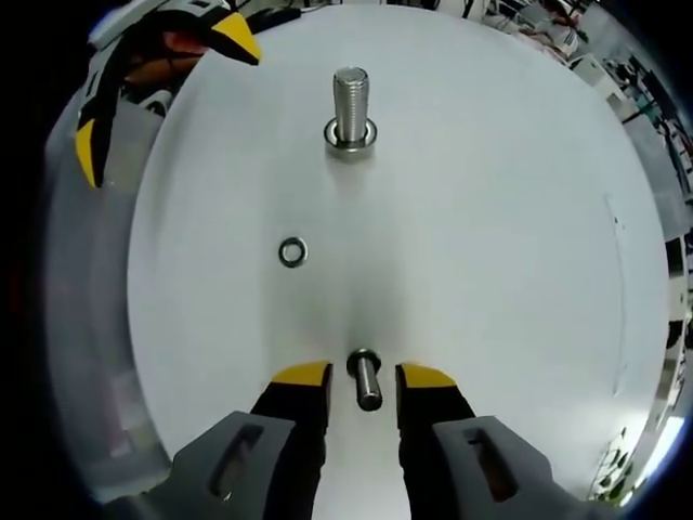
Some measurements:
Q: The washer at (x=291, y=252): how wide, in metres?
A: approx. 0.019 metres
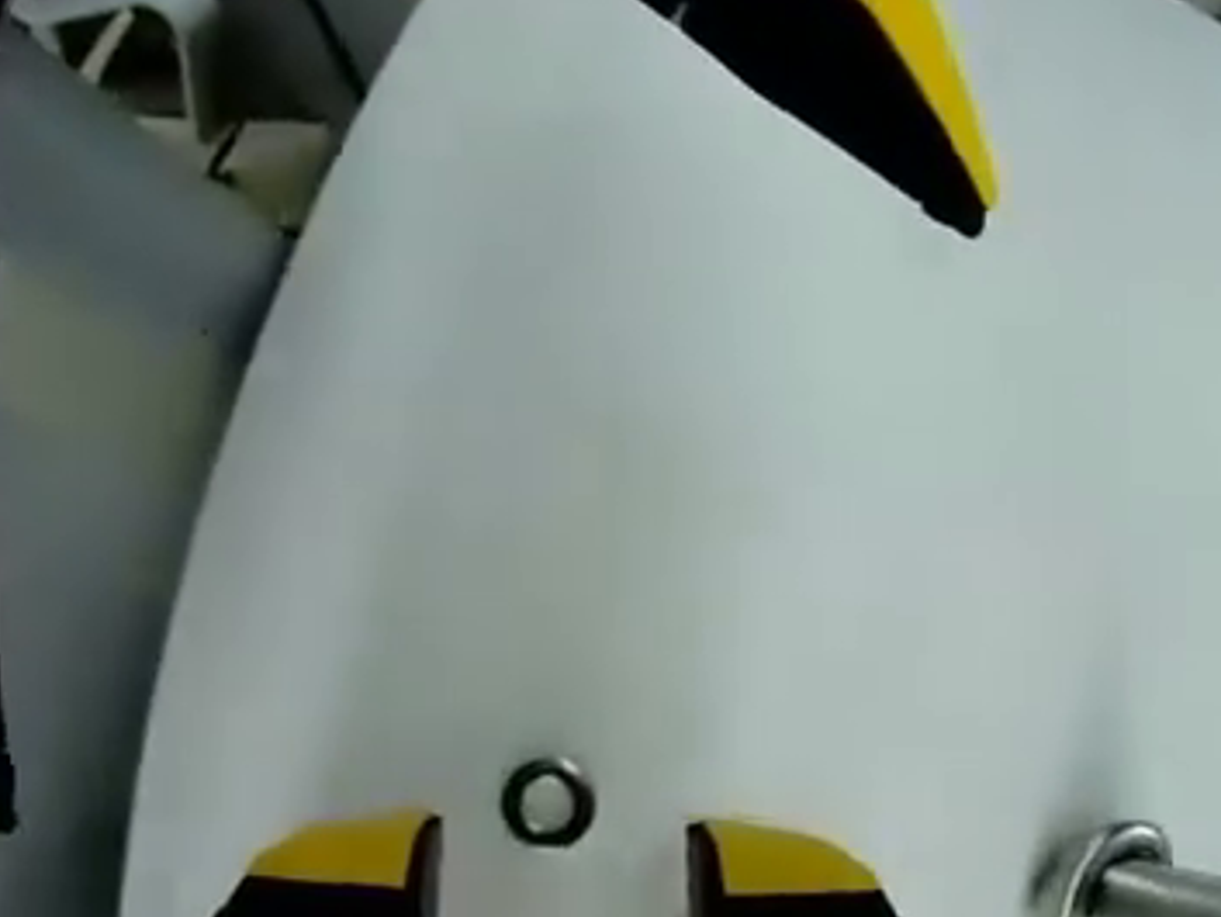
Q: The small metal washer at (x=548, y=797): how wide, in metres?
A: approx. 0.019 metres
